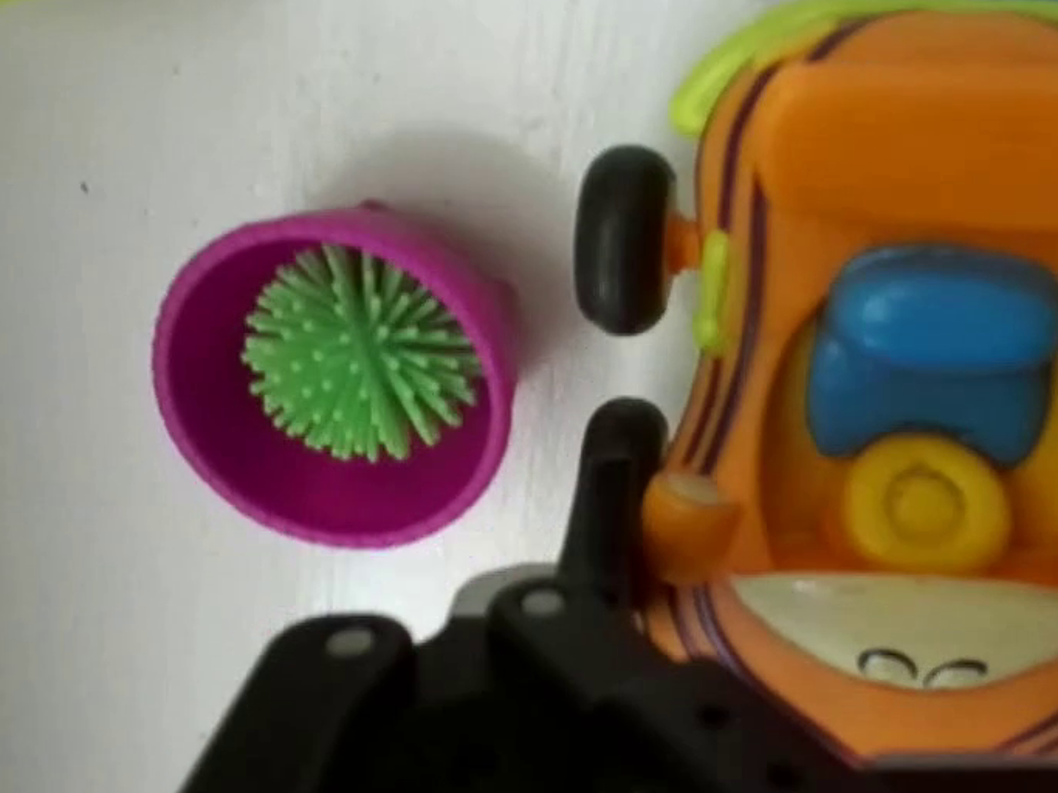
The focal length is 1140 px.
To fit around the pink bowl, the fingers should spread 2.3 inches.
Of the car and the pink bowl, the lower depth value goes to the car.
